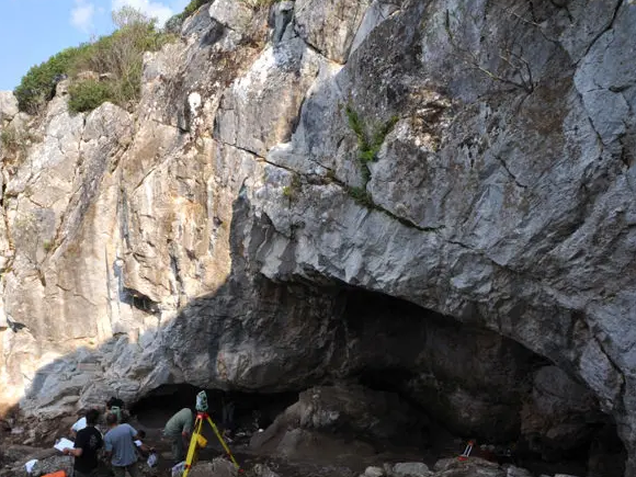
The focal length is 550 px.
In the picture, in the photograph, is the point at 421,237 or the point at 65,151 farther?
the point at 65,151

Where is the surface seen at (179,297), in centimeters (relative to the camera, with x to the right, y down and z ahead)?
(-302, 128, 1148)

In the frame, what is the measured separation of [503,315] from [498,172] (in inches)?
81.1

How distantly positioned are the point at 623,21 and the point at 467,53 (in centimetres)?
182

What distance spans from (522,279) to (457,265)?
84 centimetres

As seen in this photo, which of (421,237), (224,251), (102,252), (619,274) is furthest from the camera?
(102,252)

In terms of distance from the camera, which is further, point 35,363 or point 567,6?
point 35,363

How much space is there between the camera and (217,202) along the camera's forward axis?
1093 cm

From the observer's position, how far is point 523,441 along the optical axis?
37.0 feet

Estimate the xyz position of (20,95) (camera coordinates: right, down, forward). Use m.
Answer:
(-9.91, -4.75, 17.22)

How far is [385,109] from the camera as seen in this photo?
28.2 feet

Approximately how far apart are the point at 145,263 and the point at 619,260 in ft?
29.0

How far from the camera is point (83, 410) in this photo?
11.2 meters

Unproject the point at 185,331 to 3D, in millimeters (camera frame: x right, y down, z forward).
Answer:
(-2850, 1999, 11346)

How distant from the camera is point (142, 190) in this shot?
1191cm

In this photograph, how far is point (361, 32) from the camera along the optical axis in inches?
368

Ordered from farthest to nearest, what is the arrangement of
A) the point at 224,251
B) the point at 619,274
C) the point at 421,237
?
the point at 224,251
the point at 421,237
the point at 619,274

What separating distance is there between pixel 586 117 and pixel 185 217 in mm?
7488

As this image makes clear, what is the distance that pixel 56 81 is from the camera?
55.7 ft

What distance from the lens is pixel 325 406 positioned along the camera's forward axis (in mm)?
11056

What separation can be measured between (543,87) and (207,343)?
25.4ft

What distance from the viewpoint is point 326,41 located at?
9.95 m

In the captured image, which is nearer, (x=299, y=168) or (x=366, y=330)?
(x=299, y=168)
